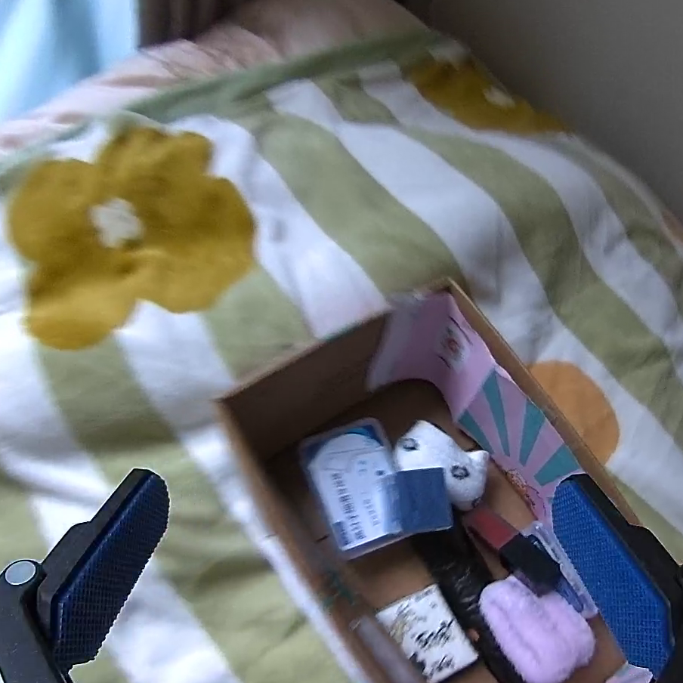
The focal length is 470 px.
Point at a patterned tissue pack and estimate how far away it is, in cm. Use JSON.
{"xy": [427, 629], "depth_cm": 26.0}
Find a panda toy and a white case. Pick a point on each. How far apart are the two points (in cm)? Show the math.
Panda toy: at (441, 452), depth ≈ 30.8 cm
White case: at (343, 486), depth ≈ 29.7 cm
Offset across the image ≈ 6.9 cm
Depth offset = 30.8 - 29.7 = 1.1 cm
Straight-line distance = sqrt(offset across the image^2 + depth offset^2) = sqrt(6.9^2 + 1.1^2) = 7.0 cm
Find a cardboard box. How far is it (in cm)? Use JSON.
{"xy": [279, 455], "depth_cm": 33.0}
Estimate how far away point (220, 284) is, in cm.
36.1
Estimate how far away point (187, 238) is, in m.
0.393
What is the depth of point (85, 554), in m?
0.073
